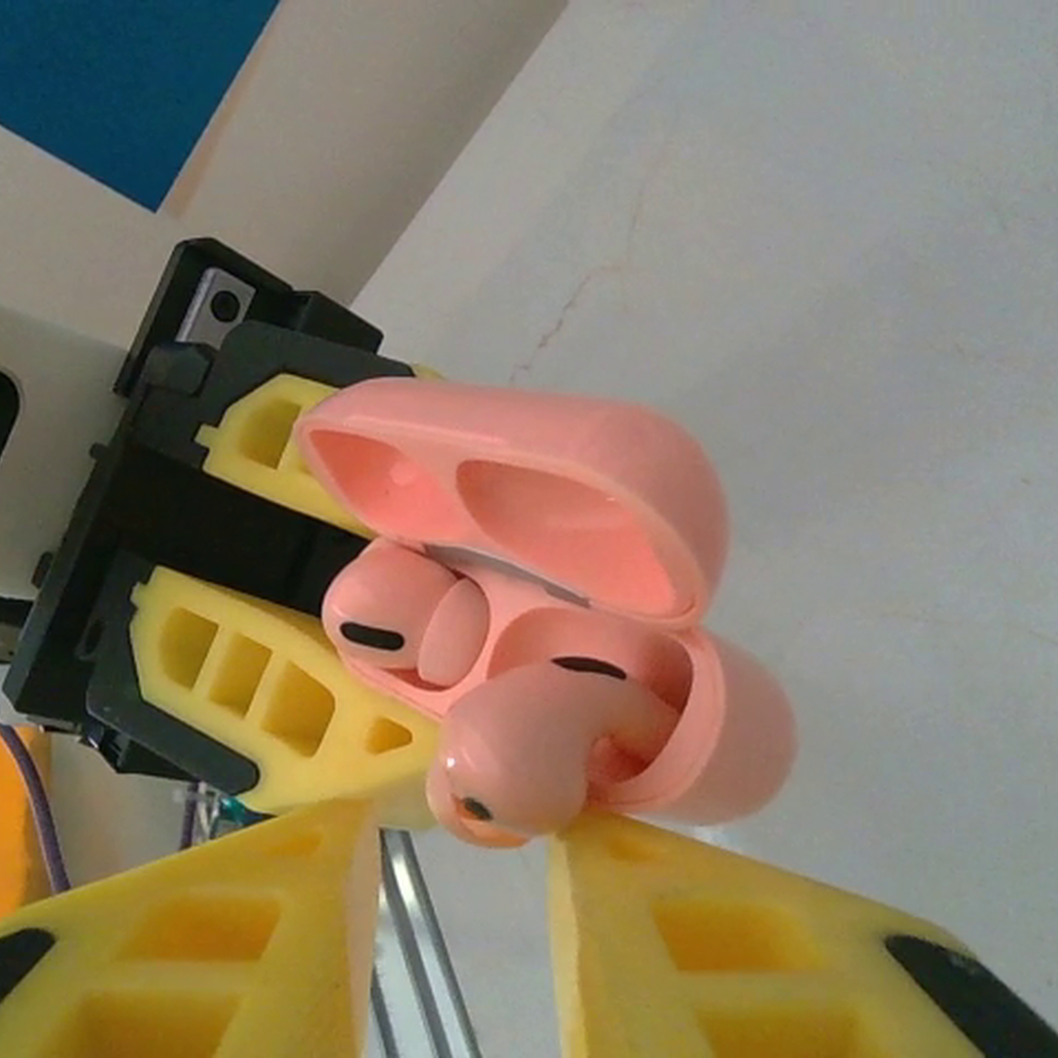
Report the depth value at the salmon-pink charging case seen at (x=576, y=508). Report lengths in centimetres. About 9 centimetres from the camera.
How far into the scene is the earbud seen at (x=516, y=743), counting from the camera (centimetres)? I'd estimate 8 centimetres.
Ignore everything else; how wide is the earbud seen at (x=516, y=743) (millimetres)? My estimate is 15 millimetres.
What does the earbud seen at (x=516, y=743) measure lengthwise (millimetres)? Looks like 23 millimetres.
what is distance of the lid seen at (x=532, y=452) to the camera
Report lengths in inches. About 3 inches.
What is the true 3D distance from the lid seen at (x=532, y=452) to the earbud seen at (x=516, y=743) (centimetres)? I get 3 centimetres.
